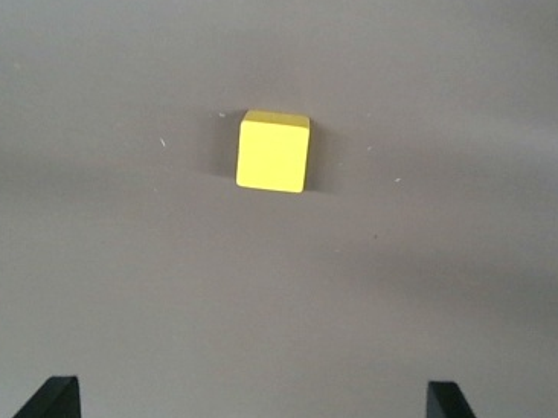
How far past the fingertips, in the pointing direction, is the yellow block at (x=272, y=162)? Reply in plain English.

Projected onto the approach axis, the distance from the fingertips to the yellow block at (x=272, y=162) comes to 27.1 centimetres.

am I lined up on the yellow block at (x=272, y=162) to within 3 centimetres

No.

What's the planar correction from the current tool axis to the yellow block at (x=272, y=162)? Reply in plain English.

To center the yellow block at (x=272, y=162) on the tool axis, the gripper moves 0.5 centimetres to the left and 4.2 centimetres up.

